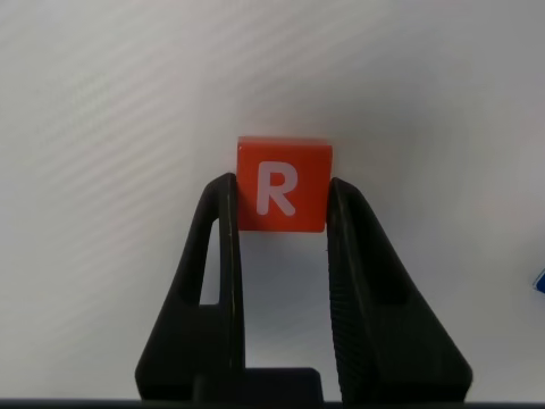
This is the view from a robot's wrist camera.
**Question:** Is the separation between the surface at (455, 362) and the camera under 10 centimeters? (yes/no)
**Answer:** yes

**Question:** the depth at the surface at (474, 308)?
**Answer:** 16 centimeters

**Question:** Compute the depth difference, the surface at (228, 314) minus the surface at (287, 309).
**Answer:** -7 centimeters

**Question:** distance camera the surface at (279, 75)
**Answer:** 12 centimeters

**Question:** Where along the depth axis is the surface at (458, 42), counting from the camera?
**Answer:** 12 centimeters

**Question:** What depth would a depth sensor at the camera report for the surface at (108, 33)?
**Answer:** 11 centimeters

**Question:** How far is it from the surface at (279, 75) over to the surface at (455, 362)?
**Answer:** 9 centimeters

